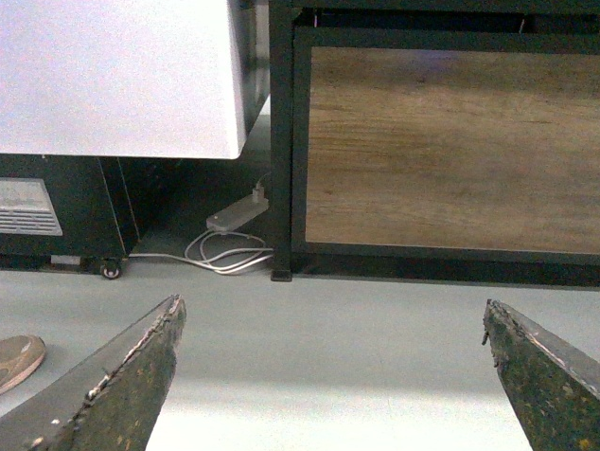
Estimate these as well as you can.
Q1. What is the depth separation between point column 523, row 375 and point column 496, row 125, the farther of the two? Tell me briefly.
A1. Roughly 24.2 inches farther from the camera.

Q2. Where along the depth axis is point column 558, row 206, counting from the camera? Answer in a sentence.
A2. The depth is 30.9 inches.

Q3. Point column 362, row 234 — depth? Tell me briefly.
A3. Somewhere near 33.2 inches.

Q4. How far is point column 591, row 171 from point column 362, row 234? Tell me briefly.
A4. roughly 18.4 inches

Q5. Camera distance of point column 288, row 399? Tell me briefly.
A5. Roughly 26.6 inches from the viewpoint.

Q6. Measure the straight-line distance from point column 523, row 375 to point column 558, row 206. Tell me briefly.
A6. approx 33.8 inches

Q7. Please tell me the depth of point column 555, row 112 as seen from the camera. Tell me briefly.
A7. Roughly 27.2 inches.

